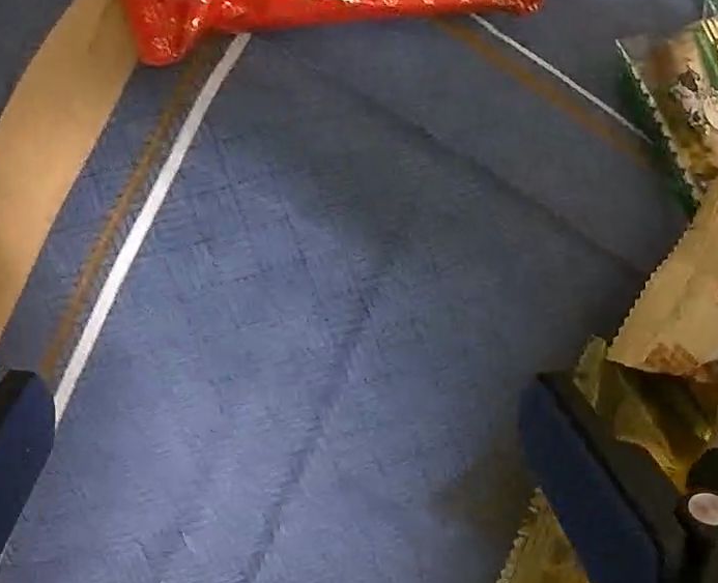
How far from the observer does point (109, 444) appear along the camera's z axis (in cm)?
14.2

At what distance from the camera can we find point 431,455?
164 mm

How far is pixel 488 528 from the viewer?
0.551 ft

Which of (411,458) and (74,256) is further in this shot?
(411,458)

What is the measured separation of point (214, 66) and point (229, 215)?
0.039 meters

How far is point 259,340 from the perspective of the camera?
15.4 cm

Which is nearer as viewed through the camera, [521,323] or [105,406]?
[105,406]

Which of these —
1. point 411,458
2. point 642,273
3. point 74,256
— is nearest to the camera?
point 74,256

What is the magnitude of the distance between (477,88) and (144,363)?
11.9cm

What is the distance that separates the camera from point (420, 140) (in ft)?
0.554

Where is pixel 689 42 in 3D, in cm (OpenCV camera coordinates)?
(11.1, -7.6, 17.6)

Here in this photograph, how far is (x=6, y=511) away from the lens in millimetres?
85

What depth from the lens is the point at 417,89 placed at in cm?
17.0

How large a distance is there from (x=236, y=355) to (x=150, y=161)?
0.053 meters

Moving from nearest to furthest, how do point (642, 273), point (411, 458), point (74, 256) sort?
1. point (74, 256)
2. point (411, 458)
3. point (642, 273)

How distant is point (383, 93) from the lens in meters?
0.166

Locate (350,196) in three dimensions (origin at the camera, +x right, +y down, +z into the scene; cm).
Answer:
(-0.2, -2.4, 16.2)

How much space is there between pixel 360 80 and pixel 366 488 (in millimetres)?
108

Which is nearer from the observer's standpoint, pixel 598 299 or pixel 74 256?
pixel 74 256

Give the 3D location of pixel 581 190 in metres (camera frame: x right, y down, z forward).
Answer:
(0.068, -0.029, 0.183)

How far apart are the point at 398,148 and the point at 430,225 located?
0.073ft

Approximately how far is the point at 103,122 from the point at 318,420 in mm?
92

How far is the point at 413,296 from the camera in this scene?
0.544ft
